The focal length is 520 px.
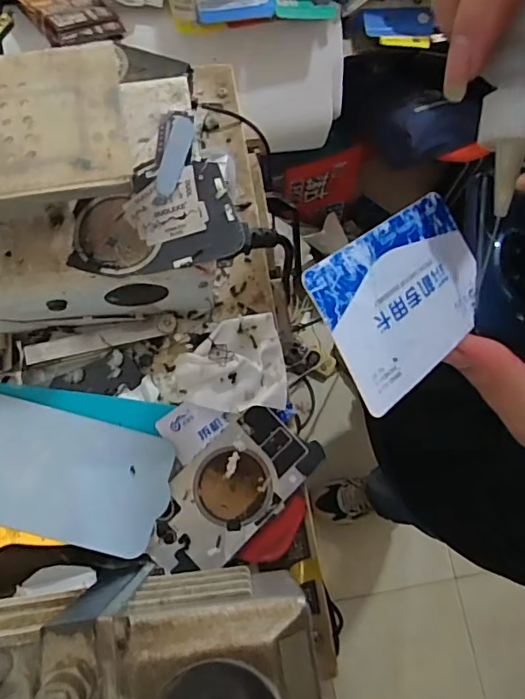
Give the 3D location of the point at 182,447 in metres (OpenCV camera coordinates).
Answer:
(-0.055, 0.067, 0.356)

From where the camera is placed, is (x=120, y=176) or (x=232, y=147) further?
(x=232, y=147)

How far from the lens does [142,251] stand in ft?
1.019

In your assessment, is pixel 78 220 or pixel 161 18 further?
pixel 161 18

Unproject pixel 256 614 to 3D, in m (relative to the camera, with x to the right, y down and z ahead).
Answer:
(-0.002, 0.116, 0.227)

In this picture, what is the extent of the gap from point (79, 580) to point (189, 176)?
0.856 ft

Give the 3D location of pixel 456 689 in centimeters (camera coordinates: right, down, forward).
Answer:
(49.5, 86.8, 133.1)

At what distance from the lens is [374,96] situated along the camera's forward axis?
1113mm

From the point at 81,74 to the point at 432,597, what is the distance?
4.772ft

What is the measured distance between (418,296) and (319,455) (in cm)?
20.3

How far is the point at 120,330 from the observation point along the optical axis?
36.6cm

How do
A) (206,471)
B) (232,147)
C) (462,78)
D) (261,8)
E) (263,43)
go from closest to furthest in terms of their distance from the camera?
1. (462,78)
2. (206,471)
3. (232,147)
4. (261,8)
5. (263,43)

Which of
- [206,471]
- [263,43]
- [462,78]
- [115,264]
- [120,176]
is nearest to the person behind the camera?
[462,78]

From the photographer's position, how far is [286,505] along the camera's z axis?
35.5 centimetres

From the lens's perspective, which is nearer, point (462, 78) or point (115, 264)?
point (462, 78)

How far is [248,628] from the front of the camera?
0.221 meters

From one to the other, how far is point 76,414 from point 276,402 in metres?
0.136

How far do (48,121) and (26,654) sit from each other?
0.251m

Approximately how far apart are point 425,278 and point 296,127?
90.3 cm

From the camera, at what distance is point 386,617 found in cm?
134.6

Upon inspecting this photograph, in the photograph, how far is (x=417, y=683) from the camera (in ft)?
4.400

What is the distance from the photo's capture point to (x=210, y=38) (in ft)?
3.037

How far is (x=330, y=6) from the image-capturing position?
901 millimetres
